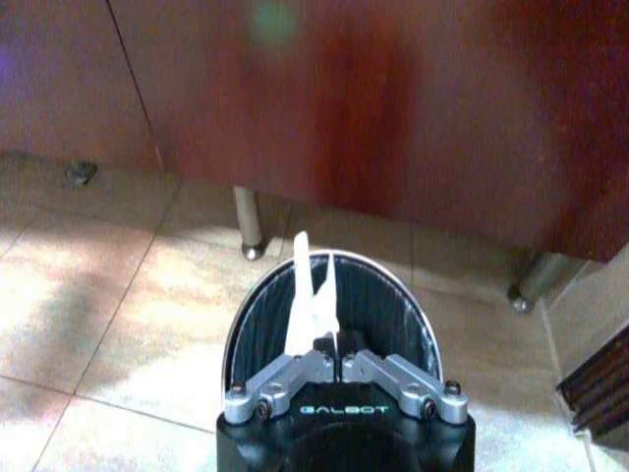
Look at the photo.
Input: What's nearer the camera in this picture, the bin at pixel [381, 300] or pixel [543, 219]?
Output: The bin at pixel [381, 300] is nearer the lens.
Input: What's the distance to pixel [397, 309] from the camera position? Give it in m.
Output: Approximately 0.403 meters.
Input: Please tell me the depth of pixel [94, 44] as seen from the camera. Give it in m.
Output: Somewhere near 0.465 meters.
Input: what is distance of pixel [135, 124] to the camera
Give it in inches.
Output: 21.1 inches from the camera.
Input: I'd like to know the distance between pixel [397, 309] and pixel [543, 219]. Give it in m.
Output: Around 0.294 meters.
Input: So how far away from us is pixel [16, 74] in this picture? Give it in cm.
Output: The depth is 52.0 centimeters.
